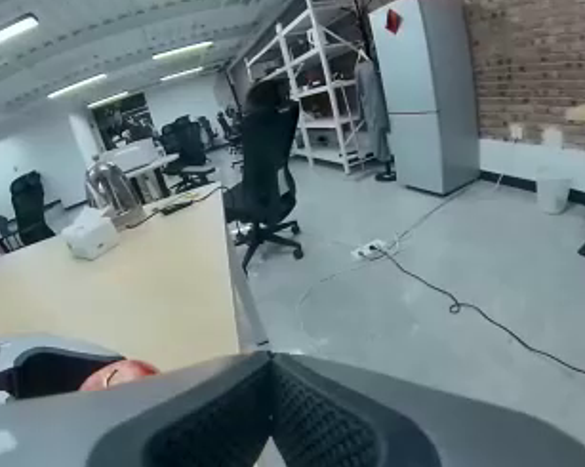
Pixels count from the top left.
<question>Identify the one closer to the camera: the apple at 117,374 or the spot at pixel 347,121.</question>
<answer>The apple at 117,374</answer>
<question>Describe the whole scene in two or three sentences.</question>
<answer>A gripper points over the edge of a light wooden table in an office-like room, with a round red object close to the gripper and a tissue box and a metallic kettle farther back. Beyond the table are black office chairs, a white shelving unit and a tall light-coloured fridge beside a brick wall. A power strip with a dark cable lies on the pale floor.</answer>
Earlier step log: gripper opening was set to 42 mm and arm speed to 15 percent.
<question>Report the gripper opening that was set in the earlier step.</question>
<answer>42 mm</answer>
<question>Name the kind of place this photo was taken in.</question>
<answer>An open office-like room</answer>
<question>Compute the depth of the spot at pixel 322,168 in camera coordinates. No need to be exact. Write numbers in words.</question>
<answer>Twelve feet</answer>
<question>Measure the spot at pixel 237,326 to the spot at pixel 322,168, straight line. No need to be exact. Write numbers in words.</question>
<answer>Twelve feet</answer>
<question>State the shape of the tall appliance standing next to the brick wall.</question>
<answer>It is a tall, upright rectangular box.</answer>
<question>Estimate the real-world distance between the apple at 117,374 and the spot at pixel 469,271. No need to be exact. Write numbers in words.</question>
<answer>Five feet</answer>
